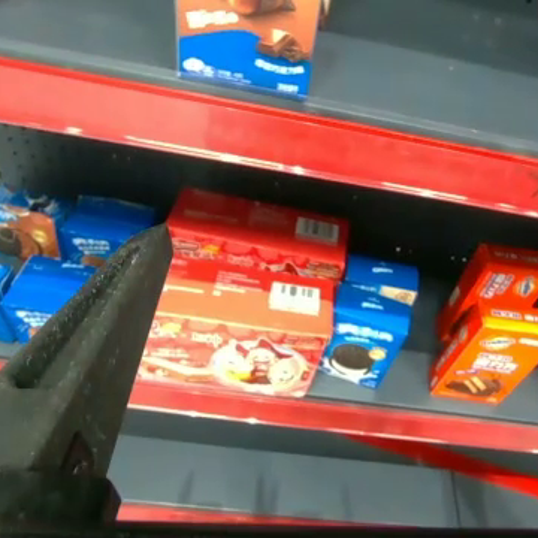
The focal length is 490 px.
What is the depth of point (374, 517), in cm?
95.5
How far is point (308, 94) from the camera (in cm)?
35.8
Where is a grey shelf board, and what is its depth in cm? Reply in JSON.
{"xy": [532, 88], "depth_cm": 42.7}
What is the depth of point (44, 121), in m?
0.35
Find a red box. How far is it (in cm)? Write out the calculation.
Location: (242, 232)
Opposite edges: (168, 219), (345, 248)
Apparent span = √((345 − 168)² + (248 − 219)²) = 179 px
True span ≈ 23.3 cm
Depth = focal length × true span ÷ apparent span = 490 × 23.3 ÷ 179 = 63.8 cm
